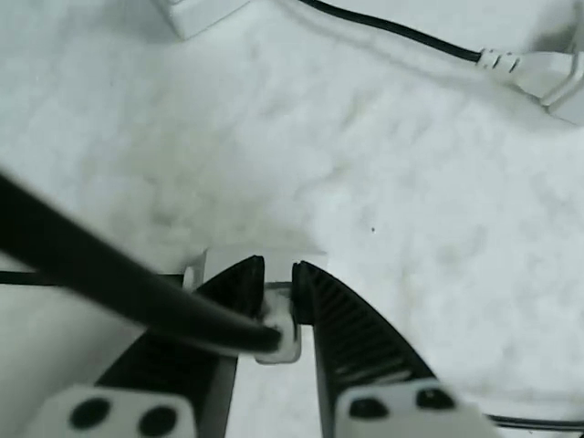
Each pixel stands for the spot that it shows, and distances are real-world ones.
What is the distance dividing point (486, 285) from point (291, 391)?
9.0cm

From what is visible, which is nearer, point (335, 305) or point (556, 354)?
point (335, 305)

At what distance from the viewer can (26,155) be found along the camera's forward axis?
188 mm

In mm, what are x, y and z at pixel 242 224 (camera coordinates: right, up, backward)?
(-19, -4, -177)

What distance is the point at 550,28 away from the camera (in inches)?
7.87

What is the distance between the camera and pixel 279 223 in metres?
0.18

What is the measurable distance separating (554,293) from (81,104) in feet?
0.73

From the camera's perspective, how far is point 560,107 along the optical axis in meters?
0.18

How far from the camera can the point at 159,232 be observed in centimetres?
17.7

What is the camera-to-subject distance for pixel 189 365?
0.09m

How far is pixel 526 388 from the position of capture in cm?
16.0

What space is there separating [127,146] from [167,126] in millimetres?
20

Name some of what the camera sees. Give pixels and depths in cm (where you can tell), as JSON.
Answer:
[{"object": "corded white plug", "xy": [538, 68], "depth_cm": 17.0}, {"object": "white block", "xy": [196, 12]}, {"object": "small white plug", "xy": [287, 344], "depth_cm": 12.0}, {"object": "black cord", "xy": [110, 278]}]

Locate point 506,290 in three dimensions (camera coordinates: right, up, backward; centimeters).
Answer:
(8.9, -3.1, -16.9)

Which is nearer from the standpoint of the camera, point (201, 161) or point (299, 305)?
point (299, 305)

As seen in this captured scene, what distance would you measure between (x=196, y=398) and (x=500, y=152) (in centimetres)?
16.5

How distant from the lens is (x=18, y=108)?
19.4 cm

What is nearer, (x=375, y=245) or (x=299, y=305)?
(x=299, y=305)
